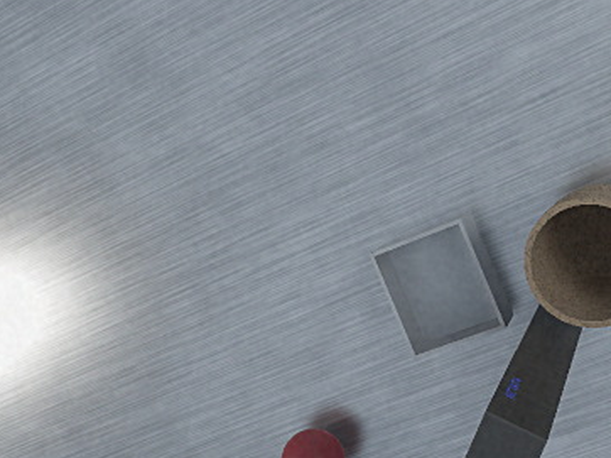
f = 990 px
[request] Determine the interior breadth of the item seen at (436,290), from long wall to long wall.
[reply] 0.054 meters
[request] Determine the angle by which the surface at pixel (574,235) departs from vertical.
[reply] 90 degrees
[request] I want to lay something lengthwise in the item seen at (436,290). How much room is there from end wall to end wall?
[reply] 0.062 meters
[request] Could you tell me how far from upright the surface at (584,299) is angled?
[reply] 3 degrees
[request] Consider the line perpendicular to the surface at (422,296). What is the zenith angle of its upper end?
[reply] 0 degrees
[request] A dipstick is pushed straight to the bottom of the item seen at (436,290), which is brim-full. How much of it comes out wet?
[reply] 0.026 meters
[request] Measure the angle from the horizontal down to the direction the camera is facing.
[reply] 67 degrees
